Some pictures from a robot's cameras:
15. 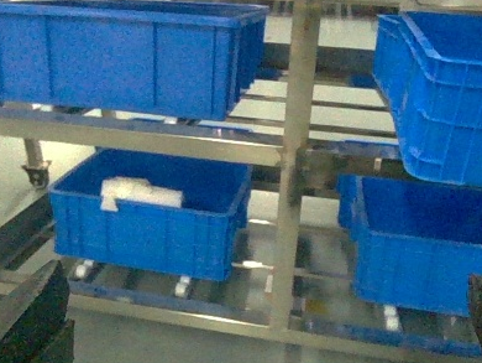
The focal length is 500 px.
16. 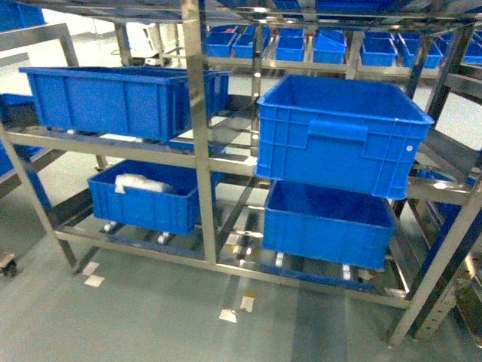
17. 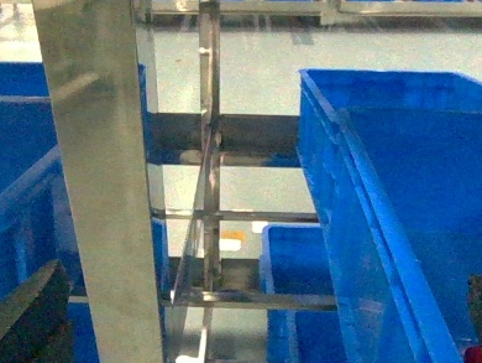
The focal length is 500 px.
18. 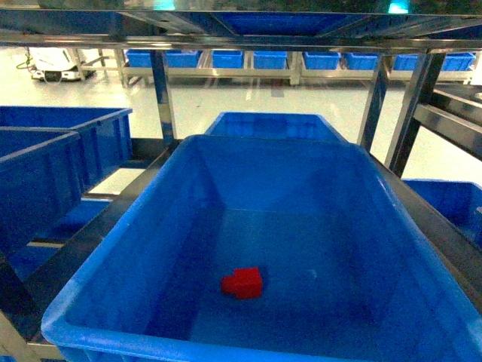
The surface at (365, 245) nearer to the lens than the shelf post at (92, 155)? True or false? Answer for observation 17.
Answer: False
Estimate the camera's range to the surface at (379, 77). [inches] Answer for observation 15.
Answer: Roughly 45.2 in
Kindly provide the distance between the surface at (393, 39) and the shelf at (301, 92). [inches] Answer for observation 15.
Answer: Roughly 13.4 in
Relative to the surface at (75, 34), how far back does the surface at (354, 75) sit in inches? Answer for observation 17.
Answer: Roughly 32.0 in
